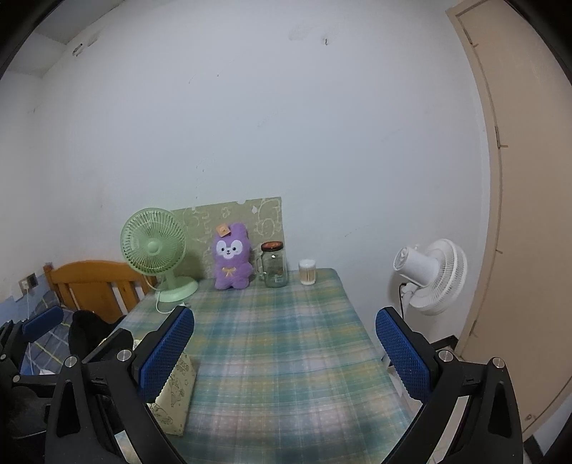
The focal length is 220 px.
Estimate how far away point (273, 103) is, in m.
0.652
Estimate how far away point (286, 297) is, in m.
0.655
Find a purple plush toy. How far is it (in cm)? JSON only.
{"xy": [231, 250], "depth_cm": 71.9}
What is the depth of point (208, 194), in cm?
74.1
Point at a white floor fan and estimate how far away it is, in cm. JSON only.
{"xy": [435, 273], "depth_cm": 63.3}
